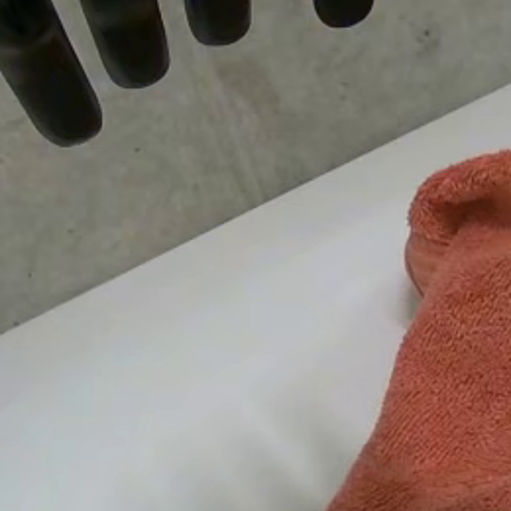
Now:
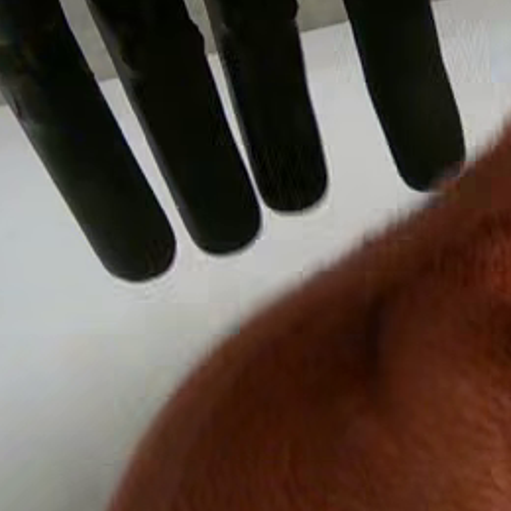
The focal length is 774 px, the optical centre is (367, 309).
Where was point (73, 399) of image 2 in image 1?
out of view
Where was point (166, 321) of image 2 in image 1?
out of view
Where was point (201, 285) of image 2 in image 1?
out of view
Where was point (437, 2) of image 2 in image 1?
[425, 127]
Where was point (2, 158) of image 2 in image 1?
[36, 396]
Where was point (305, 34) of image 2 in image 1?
[304, 187]
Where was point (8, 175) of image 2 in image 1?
[45, 419]
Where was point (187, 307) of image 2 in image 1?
out of view
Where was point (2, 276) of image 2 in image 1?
out of view
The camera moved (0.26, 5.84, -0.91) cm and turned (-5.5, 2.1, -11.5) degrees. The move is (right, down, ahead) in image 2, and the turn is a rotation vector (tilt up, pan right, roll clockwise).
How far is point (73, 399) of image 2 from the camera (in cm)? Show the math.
Match in image 1: out of view, so can't triangulate
Estimated depth ≈ 24.7 cm
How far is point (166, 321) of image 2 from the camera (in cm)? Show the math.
Match in image 1: out of view, so can't triangulate
Estimated depth ≈ 28.2 cm
